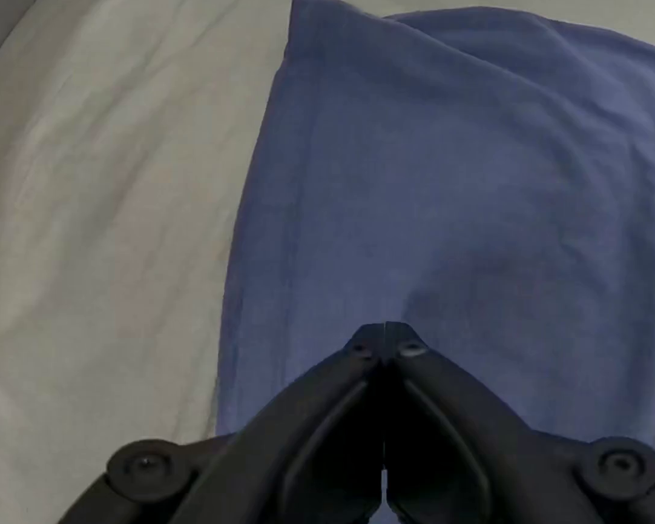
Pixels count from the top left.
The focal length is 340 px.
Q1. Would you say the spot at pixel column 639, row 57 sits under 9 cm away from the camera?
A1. no

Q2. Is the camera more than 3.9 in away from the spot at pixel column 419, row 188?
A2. yes

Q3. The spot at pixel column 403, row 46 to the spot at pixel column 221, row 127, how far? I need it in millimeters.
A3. approx. 109 mm

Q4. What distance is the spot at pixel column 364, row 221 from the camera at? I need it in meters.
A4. approx. 0.154 m

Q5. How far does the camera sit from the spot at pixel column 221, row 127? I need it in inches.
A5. approx. 6.5 in

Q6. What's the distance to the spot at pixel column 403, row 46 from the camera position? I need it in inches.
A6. approx. 6.2 in

